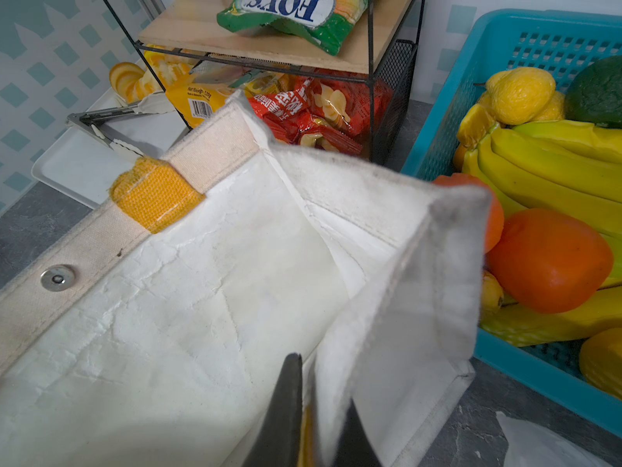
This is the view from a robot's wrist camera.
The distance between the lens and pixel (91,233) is 160 mm.
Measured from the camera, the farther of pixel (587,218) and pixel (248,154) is pixel (587,218).
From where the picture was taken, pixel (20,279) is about 152 mm away.
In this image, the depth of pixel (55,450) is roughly 173 mm.
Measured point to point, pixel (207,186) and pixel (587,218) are 312 mm apart.
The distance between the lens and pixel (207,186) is 172 mm.
